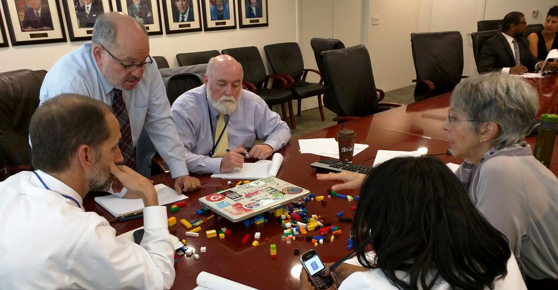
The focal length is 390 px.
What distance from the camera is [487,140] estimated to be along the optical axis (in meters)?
1.35

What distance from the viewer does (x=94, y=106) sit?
113 cm

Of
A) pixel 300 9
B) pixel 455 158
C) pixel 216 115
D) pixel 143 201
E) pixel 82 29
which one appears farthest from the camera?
pixel 300 9

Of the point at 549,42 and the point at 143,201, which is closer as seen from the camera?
the point at 143,201

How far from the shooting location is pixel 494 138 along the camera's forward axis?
1.33m

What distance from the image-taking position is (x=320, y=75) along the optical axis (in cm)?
527

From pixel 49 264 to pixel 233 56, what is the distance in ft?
13.5

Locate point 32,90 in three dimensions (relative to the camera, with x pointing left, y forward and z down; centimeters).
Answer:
(178, 285, -39)

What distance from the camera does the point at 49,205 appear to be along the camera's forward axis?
99 centimetres

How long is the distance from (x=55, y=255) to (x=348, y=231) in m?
0.86

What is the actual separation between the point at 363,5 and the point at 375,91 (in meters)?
3.61

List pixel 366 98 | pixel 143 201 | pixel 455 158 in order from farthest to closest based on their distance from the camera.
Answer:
1. pixel 366 98
2. pixel 455 158
3. pixel 143 201

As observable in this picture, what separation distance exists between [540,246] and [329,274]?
2.47 ft

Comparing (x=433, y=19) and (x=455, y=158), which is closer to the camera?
(x=455, y=158)

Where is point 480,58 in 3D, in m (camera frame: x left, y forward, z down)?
(-2.38, 4.65, -1.02)

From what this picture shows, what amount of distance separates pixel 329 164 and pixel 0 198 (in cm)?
128

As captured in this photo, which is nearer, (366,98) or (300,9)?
(366,98)

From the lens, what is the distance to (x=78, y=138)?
1.08m

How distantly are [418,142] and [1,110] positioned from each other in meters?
2.68

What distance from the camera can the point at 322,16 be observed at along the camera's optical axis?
5.80 meters

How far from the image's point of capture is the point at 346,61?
307cm

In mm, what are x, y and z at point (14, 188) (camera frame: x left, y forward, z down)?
(722, 1073, 119)

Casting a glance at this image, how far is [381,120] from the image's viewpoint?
2.68m
